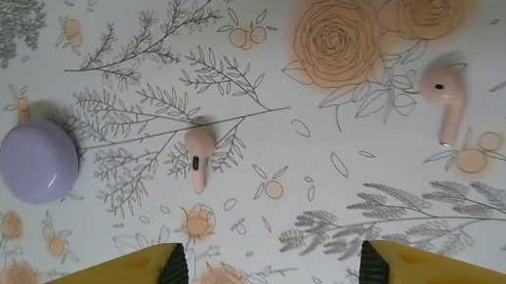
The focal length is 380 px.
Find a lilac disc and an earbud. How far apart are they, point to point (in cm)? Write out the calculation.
Lilac disc: pixel (37, 150), depth ≈ 21.1 cm
Earbud: pixel (443, 89), depth ≈ 15.2 cm
Offset across the image ≈ 20.2 cm
Depth offset = 21.1 − 15.2 = 5.9 cm
Straight-line distance = √(offset across the image² + depth offset²) = √(20.2² + 5.9²) = 21.0 cm
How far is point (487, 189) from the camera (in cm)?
16.0
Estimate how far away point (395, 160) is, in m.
0.17
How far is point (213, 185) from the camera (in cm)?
20.0
